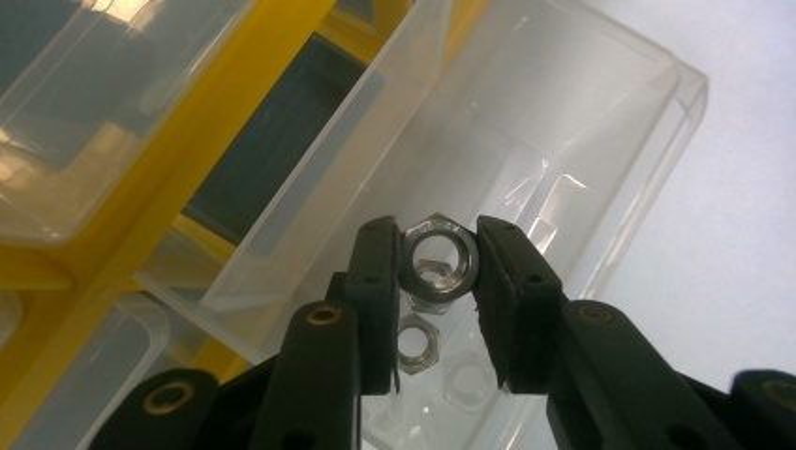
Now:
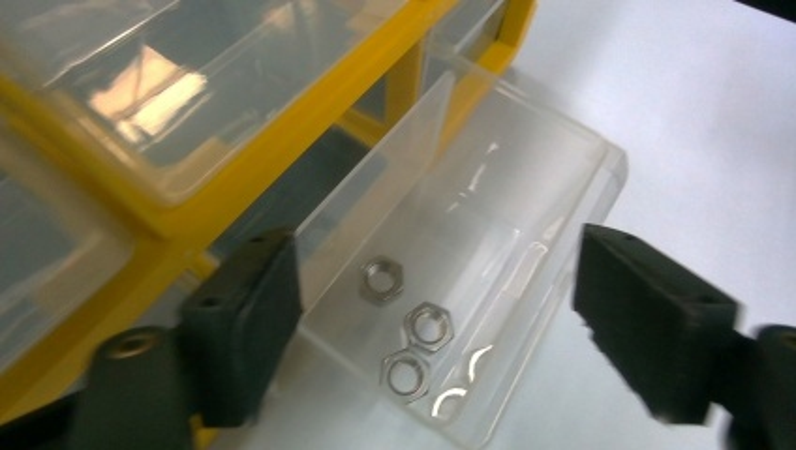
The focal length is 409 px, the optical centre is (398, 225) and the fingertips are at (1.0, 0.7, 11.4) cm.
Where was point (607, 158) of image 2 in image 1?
[681, 86]
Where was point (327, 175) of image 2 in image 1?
[314, 103]
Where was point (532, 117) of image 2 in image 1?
[564, 18]
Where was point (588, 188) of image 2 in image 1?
[654, 129]
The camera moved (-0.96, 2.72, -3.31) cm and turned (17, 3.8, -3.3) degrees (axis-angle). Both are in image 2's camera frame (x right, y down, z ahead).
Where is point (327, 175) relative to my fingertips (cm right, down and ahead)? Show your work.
Match in image 1: (314, 103)
Lens distortion: small
Without the rotation = (314, 103) rotated by (-17, -3.8, 3.3) degrees = (293, 222)
Shift in y = 222 − 175 = 47 px
Pixels from centre = 222 − 225 = -3 px
Depth = (focal length × move down − pixels from centre × move ahead) ÷ shift = (409 × 2.72 − (-3) × (-3.31)) ÷ 47 = (1112.48 − 9.93) ÷ 47 = 1102.55 ÷ 47 = 23.5 cm
Right of the camera = (x − centre x) × depth ÷ focal length = (327 − 398) × 23.5 ÷ 409 = -4.1 cm
Down from the camera = (y − centre y) × depth ÷ focal length = (175 − 225) × 23.5 ÷ 409 = -2.9 cm
Offset = (right, down, depth) − fingertips = (-4.1, -2.9, 23.5) − (1.0, 0.7, 11.4) = (-5.1, -3.6, 12.1) cm
Between the fingers? no
